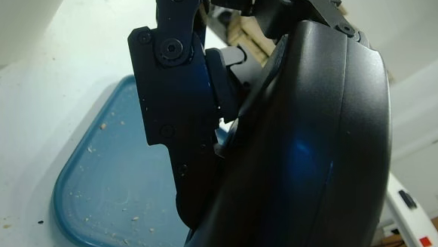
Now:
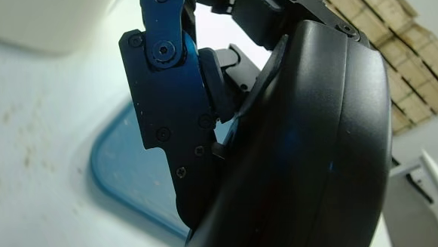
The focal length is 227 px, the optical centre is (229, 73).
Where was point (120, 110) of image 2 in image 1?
[82, 135]
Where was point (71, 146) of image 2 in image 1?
[24, 192]
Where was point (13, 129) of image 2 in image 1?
out of view
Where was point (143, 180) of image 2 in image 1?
[119, 218]
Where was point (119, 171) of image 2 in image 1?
[90, 212]
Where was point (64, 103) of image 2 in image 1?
[8, 134]
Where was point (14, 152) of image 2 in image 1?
out of view
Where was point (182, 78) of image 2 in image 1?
moved
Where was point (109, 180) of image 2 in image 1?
[79, 226]
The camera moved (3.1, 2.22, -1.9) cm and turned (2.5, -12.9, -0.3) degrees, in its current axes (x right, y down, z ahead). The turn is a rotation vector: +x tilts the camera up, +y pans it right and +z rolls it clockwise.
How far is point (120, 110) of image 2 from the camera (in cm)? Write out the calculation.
Same point in image 1: (82, 135)
Lens distortion: small
Without the rotation = (82, 135) rotated by (-2.5, 12.9, 0.3) degrees = (145, 138)
Parallax in y = 138 - 110 = 28 px
Pixels from centre = 138 - 73 = 65 px
Depth = (focal length * move down - pixels from centre * move ahead) / parallax = (227 * 2.22 - 65 * (-1.9)) / 28 = (503.94 - (-123.5)) / 28 = 627.44 / 28 = 22.4 cm
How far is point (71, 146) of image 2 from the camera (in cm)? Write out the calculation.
Same point in image 1: (24, 192)
Lens distortion: too large to triangulate
Depth: about 18.0 cm
